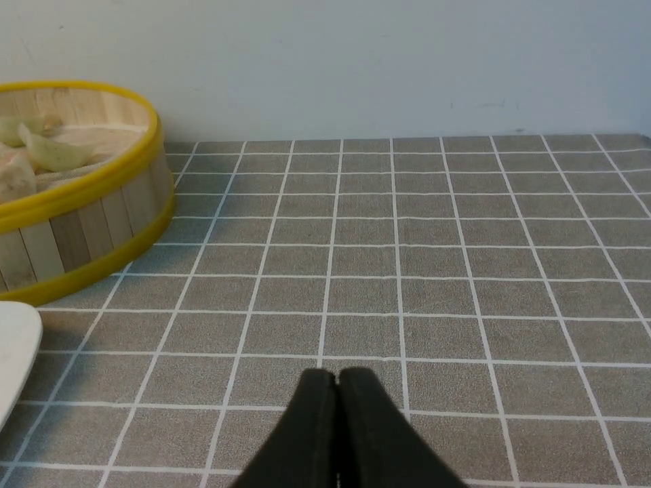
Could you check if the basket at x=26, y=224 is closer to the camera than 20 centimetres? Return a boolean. false
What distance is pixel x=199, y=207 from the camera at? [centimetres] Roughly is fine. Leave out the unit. 50
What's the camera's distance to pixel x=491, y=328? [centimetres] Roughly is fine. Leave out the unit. 36
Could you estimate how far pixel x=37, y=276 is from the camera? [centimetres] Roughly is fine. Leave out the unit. 39
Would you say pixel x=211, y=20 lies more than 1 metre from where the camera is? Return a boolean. false
